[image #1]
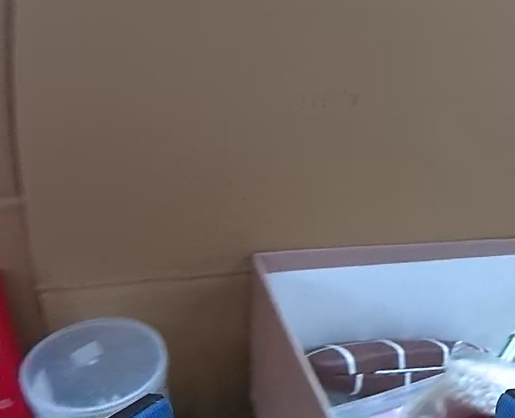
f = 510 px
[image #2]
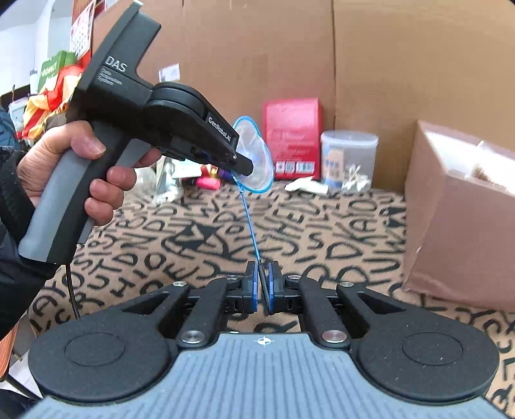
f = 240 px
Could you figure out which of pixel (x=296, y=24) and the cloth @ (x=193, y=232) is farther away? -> Pixel (x=296, y=24).
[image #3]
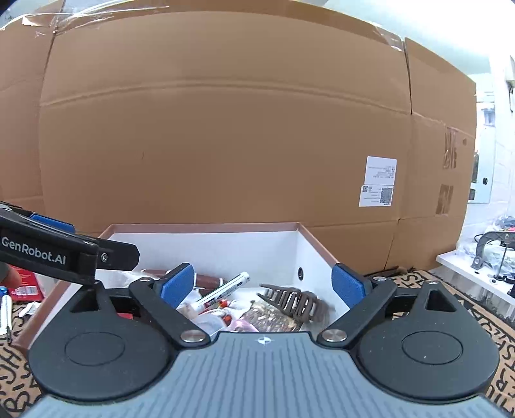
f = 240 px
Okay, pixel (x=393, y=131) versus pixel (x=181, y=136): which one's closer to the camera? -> Pixel (x=181, y=136).
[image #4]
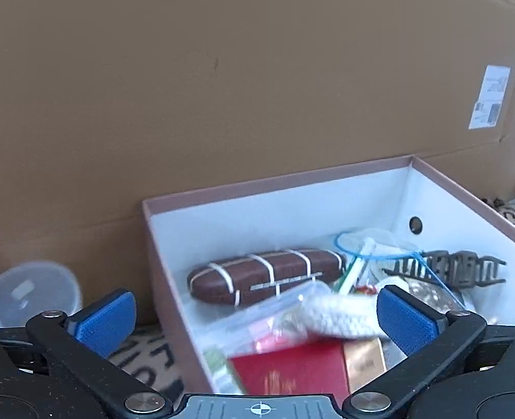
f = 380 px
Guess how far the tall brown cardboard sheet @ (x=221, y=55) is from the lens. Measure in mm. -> 261mm.
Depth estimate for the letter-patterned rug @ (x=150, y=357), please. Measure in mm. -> 305mm.
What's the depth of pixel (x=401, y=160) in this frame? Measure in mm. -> 404mm.
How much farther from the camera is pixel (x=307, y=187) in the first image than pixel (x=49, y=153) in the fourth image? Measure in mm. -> 92mm.
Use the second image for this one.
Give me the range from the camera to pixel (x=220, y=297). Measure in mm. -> 79mm.
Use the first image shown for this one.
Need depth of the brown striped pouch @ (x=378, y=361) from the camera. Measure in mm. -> 328mm.
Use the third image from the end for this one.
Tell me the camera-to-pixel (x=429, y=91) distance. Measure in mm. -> 288mm.
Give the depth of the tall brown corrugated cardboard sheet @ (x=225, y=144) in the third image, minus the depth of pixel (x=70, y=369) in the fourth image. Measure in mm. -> 259mm.
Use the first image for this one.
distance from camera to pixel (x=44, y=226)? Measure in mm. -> 306mm.
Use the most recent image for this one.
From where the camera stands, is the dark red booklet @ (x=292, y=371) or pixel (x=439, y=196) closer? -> The dark red booklet @ (x=292, y=371).
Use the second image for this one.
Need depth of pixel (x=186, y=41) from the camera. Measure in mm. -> 437mm.
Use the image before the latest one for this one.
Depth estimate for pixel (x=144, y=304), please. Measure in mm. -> 67mm.
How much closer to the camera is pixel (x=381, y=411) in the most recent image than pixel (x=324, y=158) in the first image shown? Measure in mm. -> 273mm.
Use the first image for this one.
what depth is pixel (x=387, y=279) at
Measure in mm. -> 365mm.
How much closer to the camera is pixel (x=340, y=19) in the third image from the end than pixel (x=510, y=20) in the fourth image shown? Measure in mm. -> 76mm.
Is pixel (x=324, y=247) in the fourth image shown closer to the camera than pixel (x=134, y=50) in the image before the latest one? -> Nope.
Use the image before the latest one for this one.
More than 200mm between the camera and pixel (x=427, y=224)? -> Yep.
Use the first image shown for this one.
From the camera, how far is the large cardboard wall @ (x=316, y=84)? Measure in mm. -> 312mm.
